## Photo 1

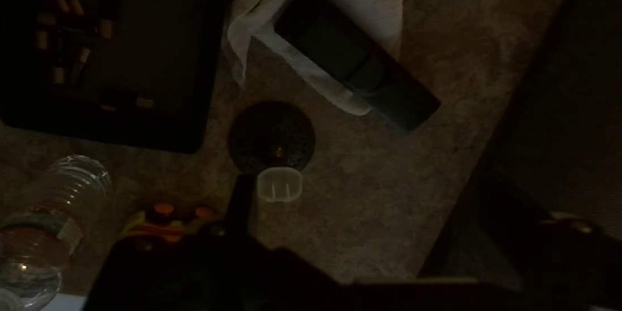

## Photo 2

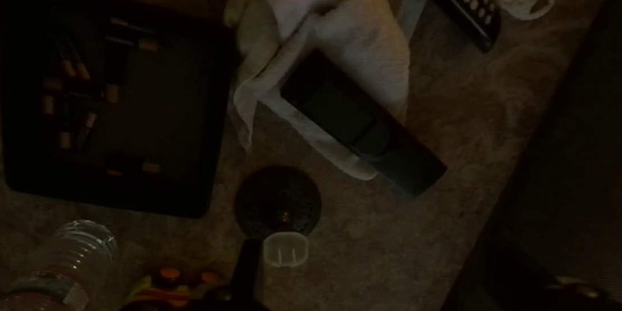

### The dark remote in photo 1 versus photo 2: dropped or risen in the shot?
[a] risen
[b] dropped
a

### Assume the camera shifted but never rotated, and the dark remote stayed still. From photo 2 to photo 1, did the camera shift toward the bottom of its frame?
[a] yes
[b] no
a

